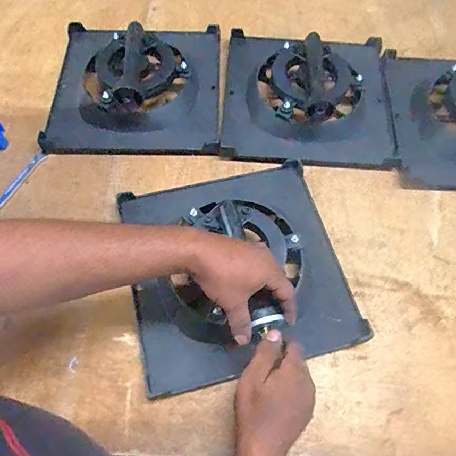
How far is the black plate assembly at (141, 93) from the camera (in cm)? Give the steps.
Edges: (39, 132), (218, 131)
True size: about 31.5 cm
Size in pixels = sqrt((218 - 39)^2 + (132 - 131)^2) = 179 px
Focal length: about 400 px
Distance from the camera = focal length * true size / size in pixels = 400 * 31.5 / 179 = 70.4 cm
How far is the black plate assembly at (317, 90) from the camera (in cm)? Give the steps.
Edges: (223, 102), (389, 102)
True size: about 29.5 cm
Size in pixels = 389 - 223 = 166 px
Distance from the camera = focal length * true size / size in pixels = 400 * 29.5 / 166 = 71.1 cm
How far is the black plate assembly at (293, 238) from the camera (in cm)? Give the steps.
Edges: (143, 366), (368, 322)
True size: about 31.7 cm
Size in pixels = sqrt((368 - 143)^2 + (366 - 322)^2) = 229 px
Distance from the camera = focal length * true size / size in pixels = 400 * 31.7 / 229 = 55.4 cm
